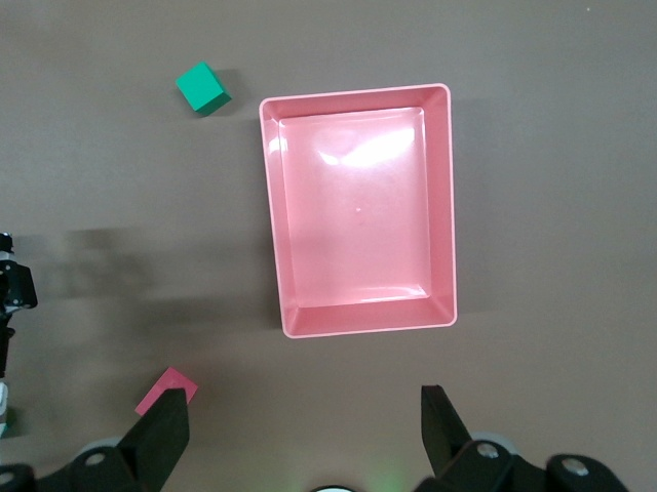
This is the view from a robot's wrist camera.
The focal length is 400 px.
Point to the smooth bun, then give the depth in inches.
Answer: I can't answer that: there isn't a smooth bun in the photo.
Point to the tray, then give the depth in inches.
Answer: (441, 204), 22 in
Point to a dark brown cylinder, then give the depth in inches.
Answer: I can't tell, because I don't see any dark brown cylinder.
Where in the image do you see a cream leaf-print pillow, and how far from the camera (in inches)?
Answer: I don't see a cream leaf-print pillow.
